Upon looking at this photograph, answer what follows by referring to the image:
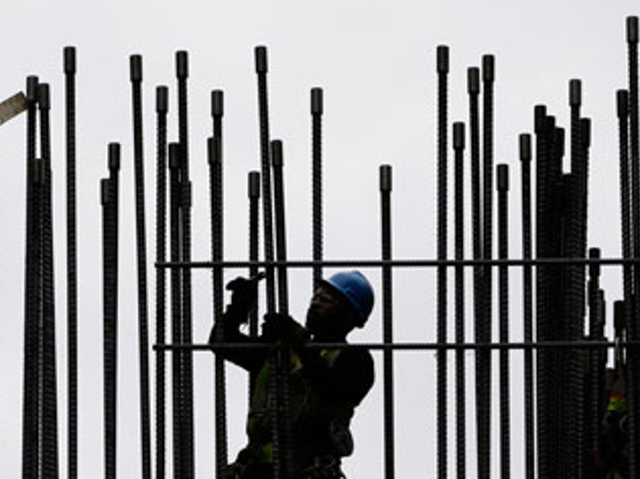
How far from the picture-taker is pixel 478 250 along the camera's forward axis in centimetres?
3023

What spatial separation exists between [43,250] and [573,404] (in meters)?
3.23

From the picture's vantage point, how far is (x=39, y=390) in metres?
29.8

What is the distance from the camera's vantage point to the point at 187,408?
29.7 meters

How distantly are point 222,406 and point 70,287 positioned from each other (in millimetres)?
1126

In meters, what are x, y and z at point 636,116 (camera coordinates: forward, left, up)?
(29.69, -1.83, 0.71)

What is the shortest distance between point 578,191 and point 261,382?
2.31 m

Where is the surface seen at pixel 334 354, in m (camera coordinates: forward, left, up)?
(30.57, -0.08, -0.68)

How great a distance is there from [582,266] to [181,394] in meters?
2.48

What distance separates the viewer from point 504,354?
30.0 m

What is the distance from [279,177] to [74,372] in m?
1.66

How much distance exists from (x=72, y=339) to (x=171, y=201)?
3.36ft

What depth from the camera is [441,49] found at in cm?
2991

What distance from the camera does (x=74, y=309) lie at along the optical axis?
97.9ft

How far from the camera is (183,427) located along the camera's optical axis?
29.7m

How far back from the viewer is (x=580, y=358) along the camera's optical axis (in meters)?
30.1

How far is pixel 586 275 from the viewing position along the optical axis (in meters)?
30.5

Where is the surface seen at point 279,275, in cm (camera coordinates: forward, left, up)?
(2987, 24, -21)
